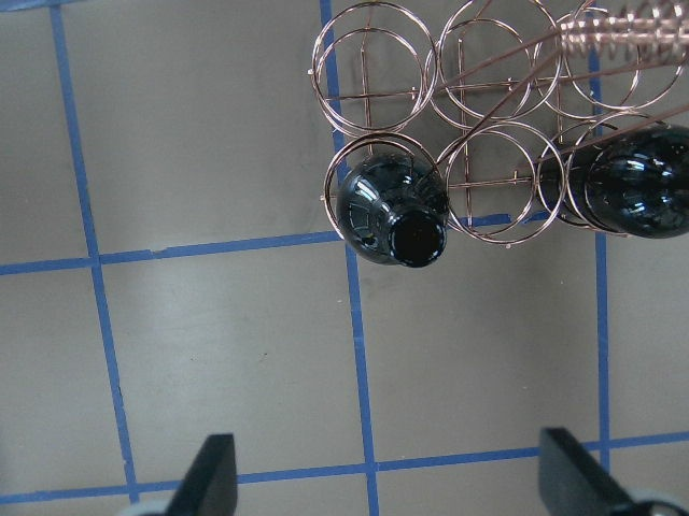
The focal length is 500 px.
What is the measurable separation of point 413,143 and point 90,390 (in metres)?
0.397

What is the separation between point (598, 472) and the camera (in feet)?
0.386

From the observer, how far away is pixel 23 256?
0.474 metres

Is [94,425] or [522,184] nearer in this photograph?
[522,184]

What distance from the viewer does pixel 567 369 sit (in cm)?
48.9

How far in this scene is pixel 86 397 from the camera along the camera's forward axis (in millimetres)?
494

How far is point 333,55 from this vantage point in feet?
1.468

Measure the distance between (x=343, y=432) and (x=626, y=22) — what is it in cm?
44.1

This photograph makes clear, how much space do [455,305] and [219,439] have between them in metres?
0.368

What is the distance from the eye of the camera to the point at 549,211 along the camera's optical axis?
1.379ft

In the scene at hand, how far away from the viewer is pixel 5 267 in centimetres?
47.5

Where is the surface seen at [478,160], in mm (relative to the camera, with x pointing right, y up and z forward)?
(118, 87, 459)

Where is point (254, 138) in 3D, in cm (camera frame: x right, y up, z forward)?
(-8.9, 10.7, 45.8)

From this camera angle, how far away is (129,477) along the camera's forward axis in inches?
19.94

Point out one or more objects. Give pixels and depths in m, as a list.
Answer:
- basket (484, 204): 0.465 m

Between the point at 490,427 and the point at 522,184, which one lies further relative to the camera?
the point at 490,427

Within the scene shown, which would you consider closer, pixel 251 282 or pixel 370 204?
pixel 370 204

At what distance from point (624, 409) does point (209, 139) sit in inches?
18.96
